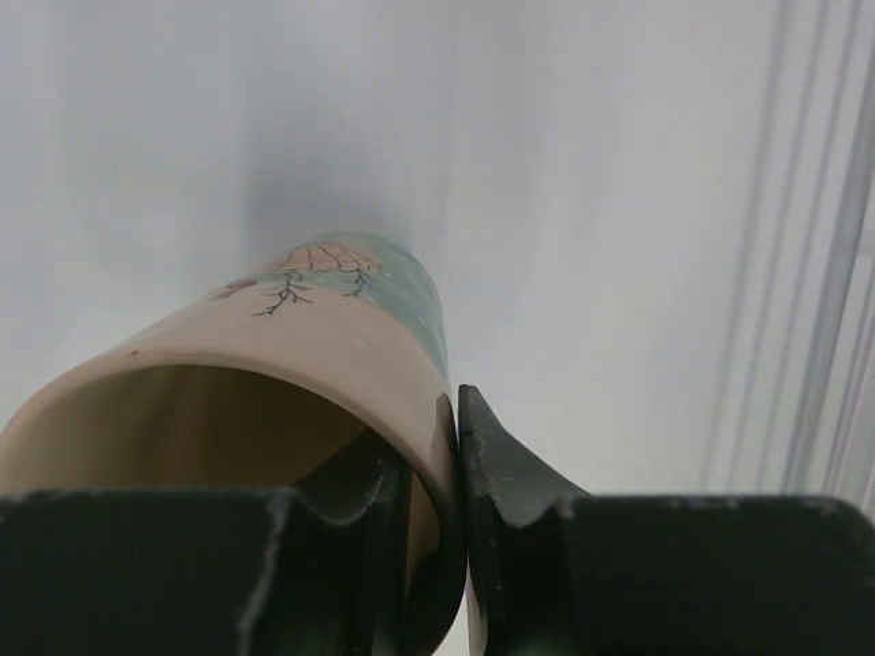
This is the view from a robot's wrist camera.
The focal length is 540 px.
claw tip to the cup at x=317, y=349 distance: 6 centimetres
